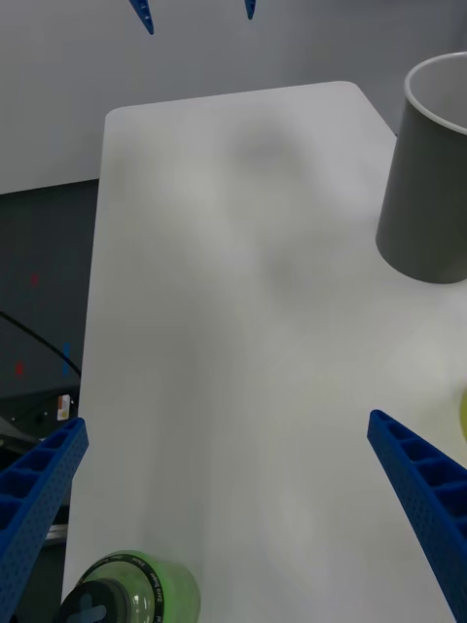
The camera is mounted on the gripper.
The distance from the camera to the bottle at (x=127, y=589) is 7.9 inches.
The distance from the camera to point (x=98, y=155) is 70.9 inches.
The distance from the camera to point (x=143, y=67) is 60.8 inches.
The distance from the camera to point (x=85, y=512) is 15.3 inches.
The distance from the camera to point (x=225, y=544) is 14.5 inches.
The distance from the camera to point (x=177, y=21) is 56.9 inches.
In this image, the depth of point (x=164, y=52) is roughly 59.7 inches.
